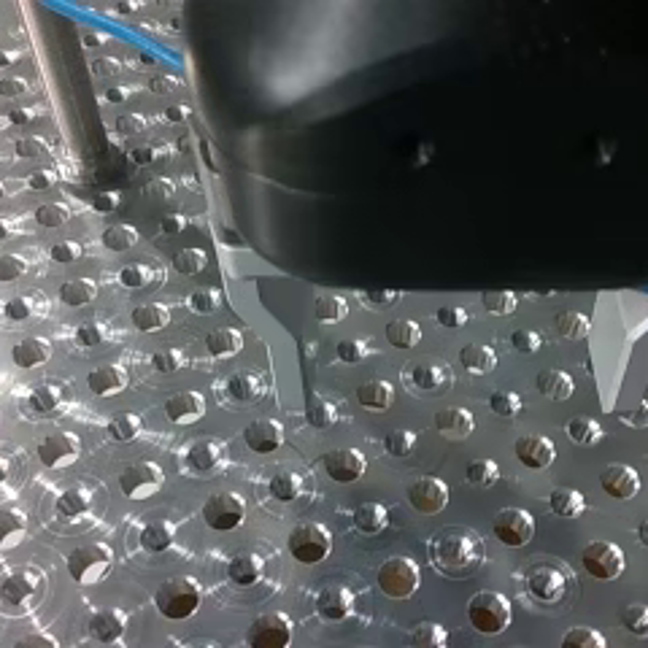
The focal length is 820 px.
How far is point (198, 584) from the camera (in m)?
0.169
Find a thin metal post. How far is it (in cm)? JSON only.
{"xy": [95, 163], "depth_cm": 22.6}
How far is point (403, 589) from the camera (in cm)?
17.2
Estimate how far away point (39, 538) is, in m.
0.173
